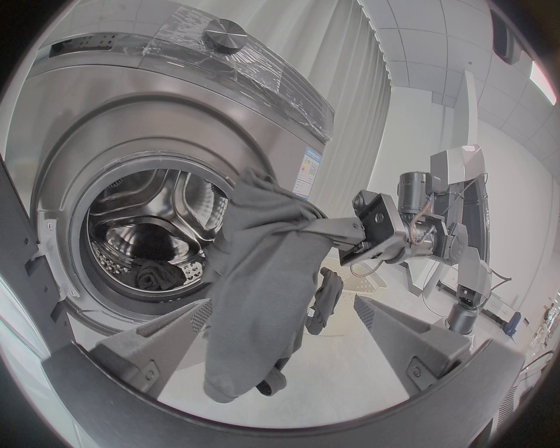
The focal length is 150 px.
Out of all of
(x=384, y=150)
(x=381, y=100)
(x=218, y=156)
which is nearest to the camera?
(x=218, y=156)

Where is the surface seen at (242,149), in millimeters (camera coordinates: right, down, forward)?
(-57, -113, 214)

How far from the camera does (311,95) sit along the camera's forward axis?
0.24 metres

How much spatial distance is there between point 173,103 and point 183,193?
1.119ft

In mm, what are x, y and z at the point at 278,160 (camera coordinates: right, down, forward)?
(-3, -112, 256)

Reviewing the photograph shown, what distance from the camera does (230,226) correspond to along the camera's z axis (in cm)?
15.0

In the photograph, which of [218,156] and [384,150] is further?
[384,150]

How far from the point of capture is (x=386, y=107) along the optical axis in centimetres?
158.7

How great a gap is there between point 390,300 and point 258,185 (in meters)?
1.56

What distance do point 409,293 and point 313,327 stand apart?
157.4 cm

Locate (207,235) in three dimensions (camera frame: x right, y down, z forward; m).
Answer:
(-0.282, 0.047, 0.553)

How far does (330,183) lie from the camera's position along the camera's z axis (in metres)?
1.29

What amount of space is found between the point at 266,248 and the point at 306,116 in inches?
9.87

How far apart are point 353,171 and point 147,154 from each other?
71.10 inches

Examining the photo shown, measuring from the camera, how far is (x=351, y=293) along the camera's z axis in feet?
1.77

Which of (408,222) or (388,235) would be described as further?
(408,222)

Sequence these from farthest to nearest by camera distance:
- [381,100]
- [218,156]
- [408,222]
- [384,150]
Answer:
[384,150], [381,100], [218,156], [408,222]

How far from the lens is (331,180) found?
1.29 meters

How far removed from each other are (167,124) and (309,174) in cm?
28.4

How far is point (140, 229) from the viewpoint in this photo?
375mm

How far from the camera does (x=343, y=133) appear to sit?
3.637 feet

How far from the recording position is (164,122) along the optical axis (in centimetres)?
13.2

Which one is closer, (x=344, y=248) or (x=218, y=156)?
(x=344, y=248)
